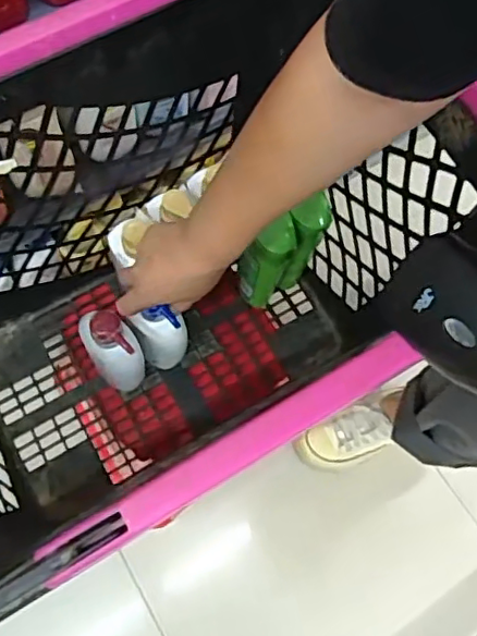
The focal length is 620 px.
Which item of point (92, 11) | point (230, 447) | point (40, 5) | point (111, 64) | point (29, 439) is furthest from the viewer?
point (29, 439)

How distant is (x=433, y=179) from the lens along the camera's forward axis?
22.86 inches

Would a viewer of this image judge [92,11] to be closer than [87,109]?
Yes

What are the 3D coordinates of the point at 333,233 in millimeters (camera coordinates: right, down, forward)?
(113, -106, 771)

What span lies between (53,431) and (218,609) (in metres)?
0.558

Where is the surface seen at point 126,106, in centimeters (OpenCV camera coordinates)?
(-11.0, -21.0, 58.5)

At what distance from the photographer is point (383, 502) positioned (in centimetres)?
123.9

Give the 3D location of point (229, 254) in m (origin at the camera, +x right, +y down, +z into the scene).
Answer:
(-0.010, -0.057, 0.534)

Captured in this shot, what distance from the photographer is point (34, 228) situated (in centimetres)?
67.0

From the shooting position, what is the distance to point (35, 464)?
791 millimetres

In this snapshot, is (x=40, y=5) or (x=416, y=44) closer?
(x=416, y=44)

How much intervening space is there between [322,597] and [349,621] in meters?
0.056

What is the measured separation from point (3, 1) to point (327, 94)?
371mm

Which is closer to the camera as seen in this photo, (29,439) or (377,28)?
(377,28)

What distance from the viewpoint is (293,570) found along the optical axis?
3.968 ft

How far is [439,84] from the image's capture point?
341 millimetres

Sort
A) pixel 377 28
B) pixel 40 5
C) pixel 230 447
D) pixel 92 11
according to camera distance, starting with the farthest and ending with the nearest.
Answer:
pixel 40 5, pixel 92 11, pixel 230 447, pixel 377 28

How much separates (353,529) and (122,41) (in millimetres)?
994

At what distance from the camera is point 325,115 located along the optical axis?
0.385 m

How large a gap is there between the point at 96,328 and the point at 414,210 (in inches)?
13.31

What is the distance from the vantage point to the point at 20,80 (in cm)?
48.8

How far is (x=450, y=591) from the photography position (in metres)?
1.238

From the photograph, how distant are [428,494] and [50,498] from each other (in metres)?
0.749
